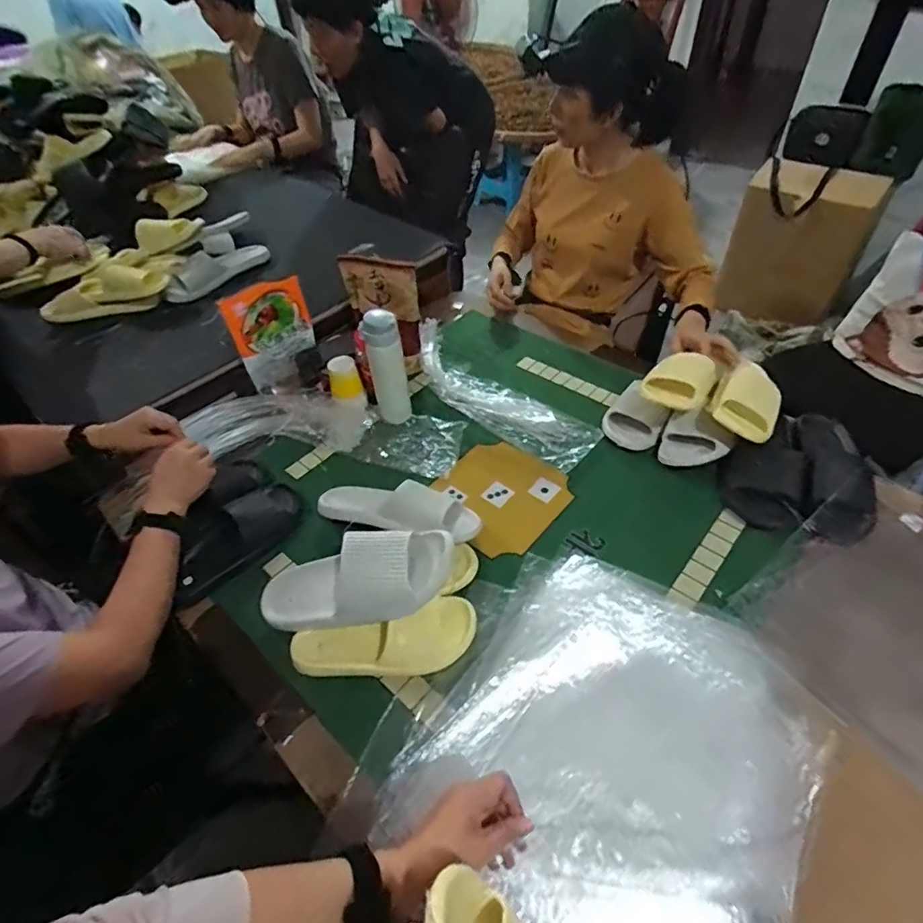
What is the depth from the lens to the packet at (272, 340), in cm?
109.4
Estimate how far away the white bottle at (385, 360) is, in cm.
102.3
